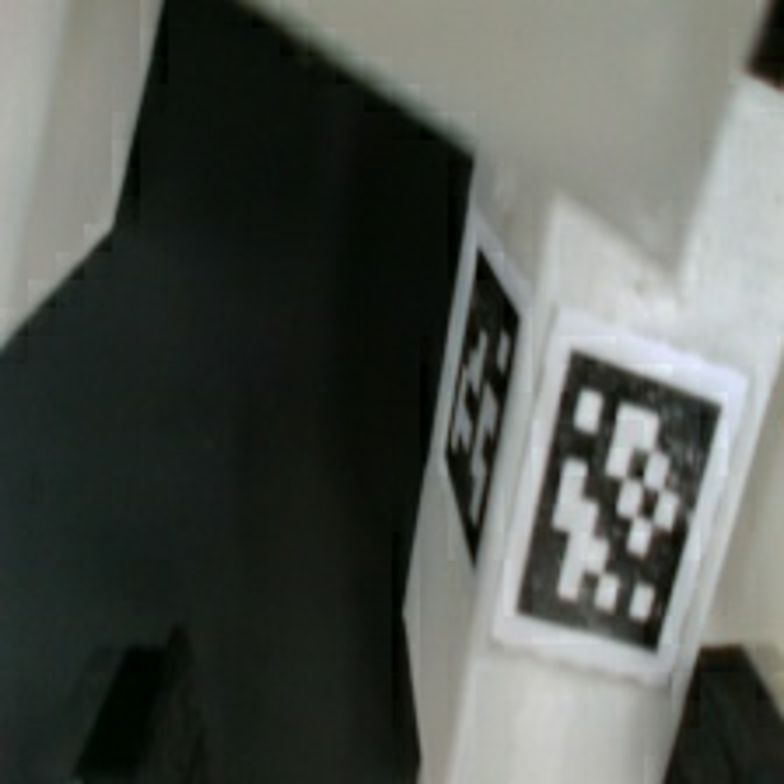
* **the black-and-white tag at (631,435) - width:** 2.3 cm
